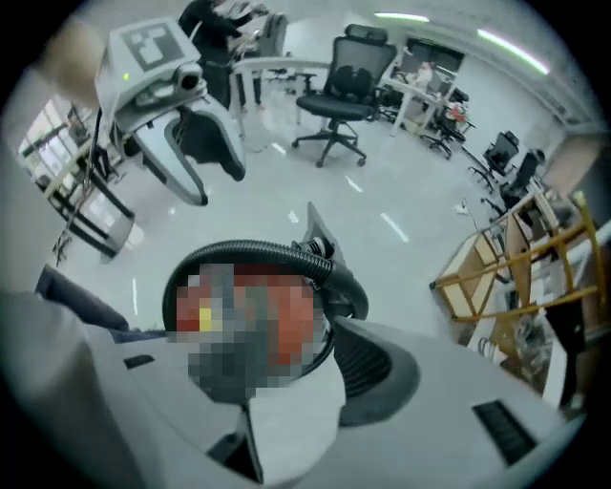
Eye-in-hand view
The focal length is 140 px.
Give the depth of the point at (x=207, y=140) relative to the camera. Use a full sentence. Measured from the camera, the point at (x=207, y=140) is 12.4 cm away.
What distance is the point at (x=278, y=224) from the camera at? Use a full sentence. The camera is separated from the point at (x=278, y=224) by 79.1 cm.
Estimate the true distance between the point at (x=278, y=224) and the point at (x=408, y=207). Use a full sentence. The straight-line distance between the point at (x=278, y=224) and the point at (x=408, y=207) is 93.4 cm.
